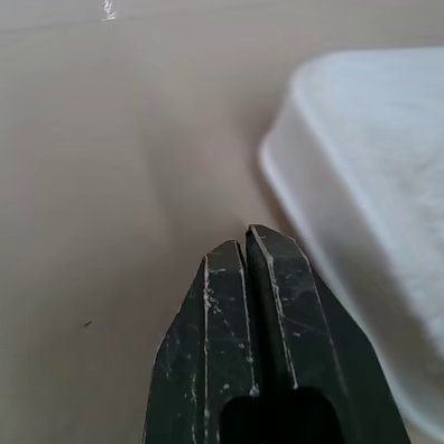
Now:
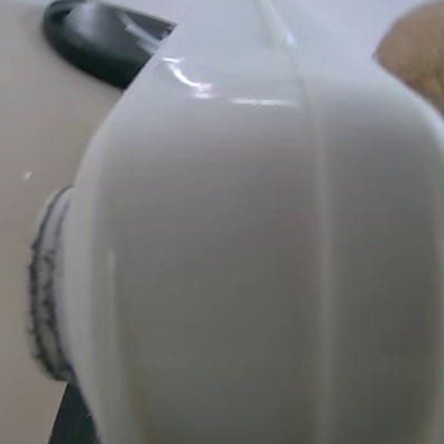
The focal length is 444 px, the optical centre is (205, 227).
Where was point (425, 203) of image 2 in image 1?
moved
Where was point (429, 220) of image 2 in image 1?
moved
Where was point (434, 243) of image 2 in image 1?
moved
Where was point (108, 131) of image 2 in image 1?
moved
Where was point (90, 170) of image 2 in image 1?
moved
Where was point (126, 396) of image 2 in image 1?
moved
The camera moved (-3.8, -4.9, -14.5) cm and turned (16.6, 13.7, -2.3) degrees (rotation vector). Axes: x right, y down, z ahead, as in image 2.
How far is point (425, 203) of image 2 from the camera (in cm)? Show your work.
In image 1: it moved, so can't triangulate
Depth by eye ≈ 6.4 cm
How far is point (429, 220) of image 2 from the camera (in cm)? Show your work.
In image 1: it moved, so can't triangulate
Depth by eye ≈ 6.4 cm
